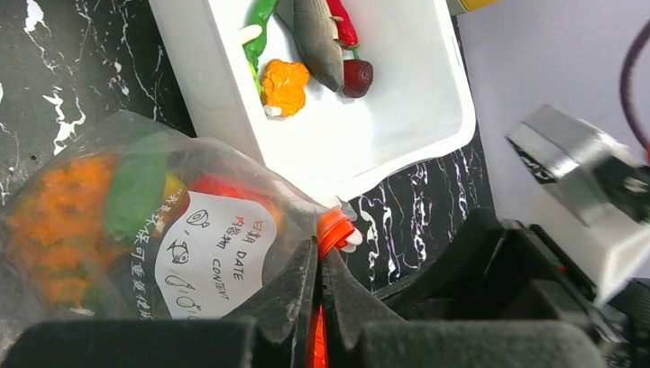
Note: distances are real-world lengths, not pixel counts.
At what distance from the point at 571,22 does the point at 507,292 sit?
0.697 m

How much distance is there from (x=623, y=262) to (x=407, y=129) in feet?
1.244

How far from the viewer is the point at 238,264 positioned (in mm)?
157

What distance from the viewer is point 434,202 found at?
0.656 metres

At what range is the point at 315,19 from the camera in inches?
18.75

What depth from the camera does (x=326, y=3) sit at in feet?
1.683

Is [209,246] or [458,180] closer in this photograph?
[209,246]

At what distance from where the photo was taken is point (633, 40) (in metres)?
0.635

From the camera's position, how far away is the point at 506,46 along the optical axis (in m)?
0.779

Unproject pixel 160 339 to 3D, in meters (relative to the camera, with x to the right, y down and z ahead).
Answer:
(-0.014, 0.014, 0.033)

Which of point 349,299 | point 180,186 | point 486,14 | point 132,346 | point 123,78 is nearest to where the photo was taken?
point 132,346

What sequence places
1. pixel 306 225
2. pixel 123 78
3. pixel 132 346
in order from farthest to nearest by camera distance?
pixel 123 78
pixel 306 225
pixel 132 346

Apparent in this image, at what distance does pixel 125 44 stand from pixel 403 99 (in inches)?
13.01

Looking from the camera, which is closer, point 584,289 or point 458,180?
point 584,289

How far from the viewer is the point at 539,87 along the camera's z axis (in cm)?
74.6

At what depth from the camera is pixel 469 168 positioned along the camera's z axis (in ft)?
2.454

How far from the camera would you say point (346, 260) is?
1.662 feet

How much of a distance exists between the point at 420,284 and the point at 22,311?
0.275 m

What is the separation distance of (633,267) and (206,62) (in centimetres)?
29.2

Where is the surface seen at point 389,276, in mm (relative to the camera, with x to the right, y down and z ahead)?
(94, 133, 558)

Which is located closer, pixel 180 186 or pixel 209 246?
pixel 209 246

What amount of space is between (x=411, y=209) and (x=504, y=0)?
18.84 inches

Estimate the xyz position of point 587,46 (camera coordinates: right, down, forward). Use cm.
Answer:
(45.8, -24.0, 68.2)
